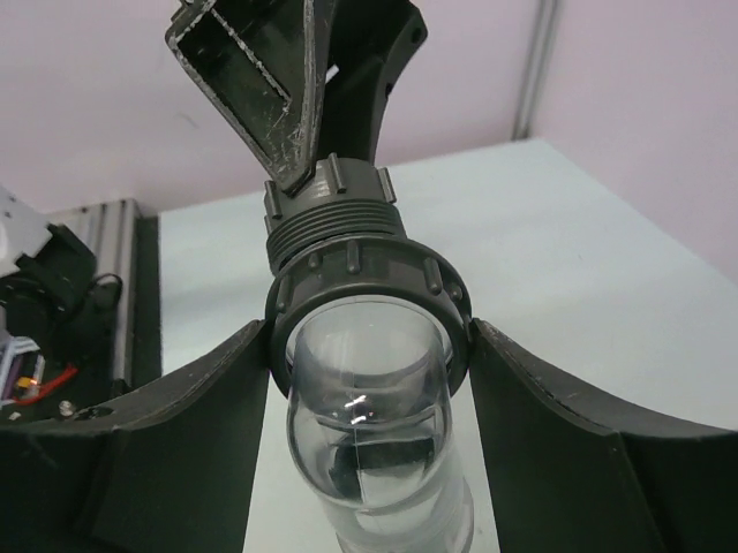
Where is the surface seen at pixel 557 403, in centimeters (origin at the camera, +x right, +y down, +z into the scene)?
(3.4, 2.3, 8.3)

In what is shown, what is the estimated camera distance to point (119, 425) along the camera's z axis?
0.223ft

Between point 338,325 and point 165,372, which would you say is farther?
point 165,372

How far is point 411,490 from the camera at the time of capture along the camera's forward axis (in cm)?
13.0

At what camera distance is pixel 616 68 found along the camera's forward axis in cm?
66.3

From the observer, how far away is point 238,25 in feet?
0.63

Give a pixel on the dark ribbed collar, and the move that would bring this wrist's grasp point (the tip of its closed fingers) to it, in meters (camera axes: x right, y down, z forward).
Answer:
(360, 260), offset (-0.003, -0.022, -0.015)

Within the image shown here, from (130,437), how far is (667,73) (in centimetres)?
74.0

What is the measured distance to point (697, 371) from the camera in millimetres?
479

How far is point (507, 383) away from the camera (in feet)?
0.34

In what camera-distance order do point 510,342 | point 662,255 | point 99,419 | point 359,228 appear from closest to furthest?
point 99,419 < point 510,342 < point 359,228 < point 662,255

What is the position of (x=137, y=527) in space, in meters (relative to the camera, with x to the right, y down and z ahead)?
(-0.035, 0.037, 0.067)

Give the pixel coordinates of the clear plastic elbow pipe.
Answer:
[371,444]

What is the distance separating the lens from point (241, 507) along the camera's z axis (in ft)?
0.37

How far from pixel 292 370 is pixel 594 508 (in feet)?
0.30

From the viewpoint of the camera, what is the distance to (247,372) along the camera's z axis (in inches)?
4.59

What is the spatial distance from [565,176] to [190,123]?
0.62 metres

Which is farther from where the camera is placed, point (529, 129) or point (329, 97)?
point (529, 129)

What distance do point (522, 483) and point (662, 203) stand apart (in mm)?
687
